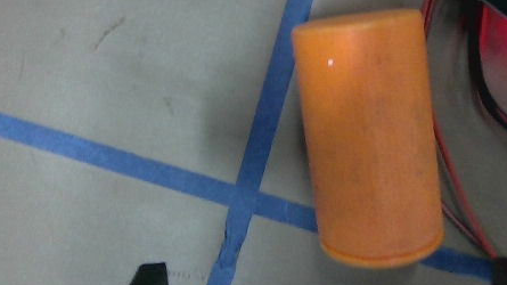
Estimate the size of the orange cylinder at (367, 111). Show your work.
True size ~ 8.5 cm
Opposite edges: (355, 15), (388, 266)
Size in pixels = sqrt((388 - 355)**2 + (266 - 15)**2) = 253 px
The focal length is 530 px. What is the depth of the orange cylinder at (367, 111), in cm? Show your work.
Distance = focal length * true size / size in pixels = 530 * 8.5 / 253 = 17.8 cm
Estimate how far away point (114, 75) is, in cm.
21.3
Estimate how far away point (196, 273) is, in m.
0.227
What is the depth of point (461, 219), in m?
0.221
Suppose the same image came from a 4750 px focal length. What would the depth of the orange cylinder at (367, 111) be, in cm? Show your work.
Distance = focal length * true size / size in pixels = 4750 * 8.5 / 253 = 159.6 cm
